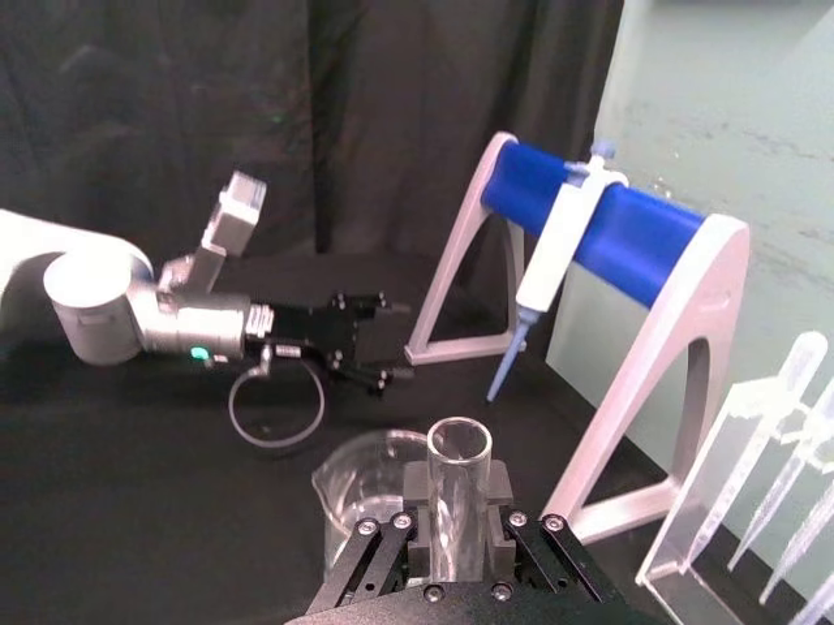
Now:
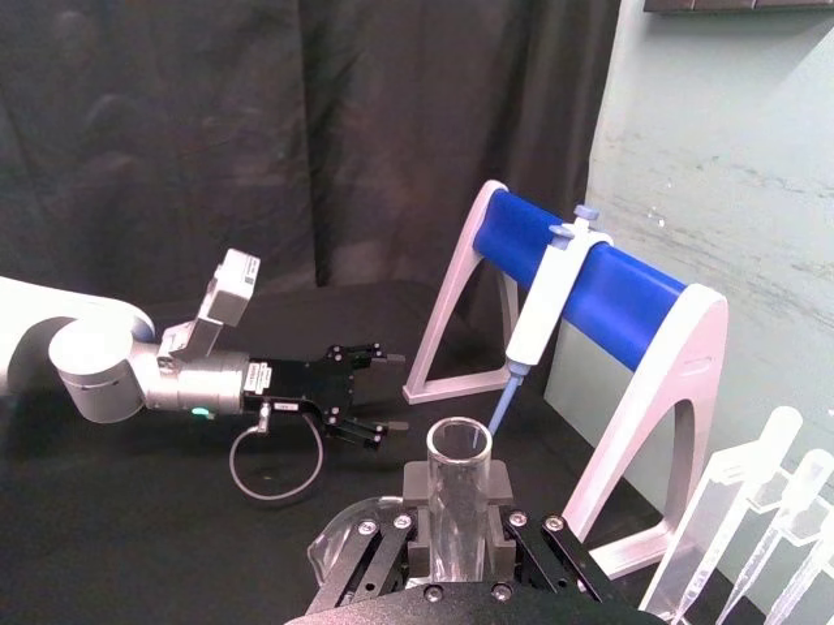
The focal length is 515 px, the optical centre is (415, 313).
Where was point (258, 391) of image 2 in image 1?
[260, 334]
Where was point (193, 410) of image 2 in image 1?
[192, 351]
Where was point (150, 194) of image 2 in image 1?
[148, 150]
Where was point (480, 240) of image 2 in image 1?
[488, 193]
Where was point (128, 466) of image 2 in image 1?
[123, 415]
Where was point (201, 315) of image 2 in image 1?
[203, 243]
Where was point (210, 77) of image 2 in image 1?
[212, 29]
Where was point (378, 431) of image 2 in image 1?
[382, 378]
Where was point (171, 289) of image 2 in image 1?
[168, 251]
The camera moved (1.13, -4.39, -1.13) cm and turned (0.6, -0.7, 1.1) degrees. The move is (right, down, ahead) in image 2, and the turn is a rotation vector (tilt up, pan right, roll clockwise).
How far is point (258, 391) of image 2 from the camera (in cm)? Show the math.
Match in image 1: (260, 334)
Lens distortion: small
With the camera's turn undone = (260, 334) rotated by (-0.6, 0.7, -1.1) degrees = (267, 342)
Parallax in y = 342 - 391 = -49 px
Pixels from centre = 342 - 313 = 29 px
Depth = (focal length · move down - pixels from centre · move ahead) / parallax = (515 · (-4.39) - 29 · (-1.13)) / (-49) = (-2260.85 - (-32.77)) / (-49) = -2228.08 / (-49) = 45.5 cm
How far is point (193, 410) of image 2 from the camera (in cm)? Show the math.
Match in image 1: (192, 351)
Lens distortion: small
With the camera's turn undone = (192, 351) rotated by (-0.6, 0.7, -1.1) degrees = (200, 360)
Parallax in y = 360 - 410 = -50 px
Pixels from centre = 360 - 313 = 47 px
Depth = (focal length · move down - pixels from centre · move ahead) / parallax = (515 · (-4.39) - 47 · (-1.13)) / (-50) = (-2260.85 - (-53.11)) / (-50) = -2207.74 / (-50) = 44.2 cm
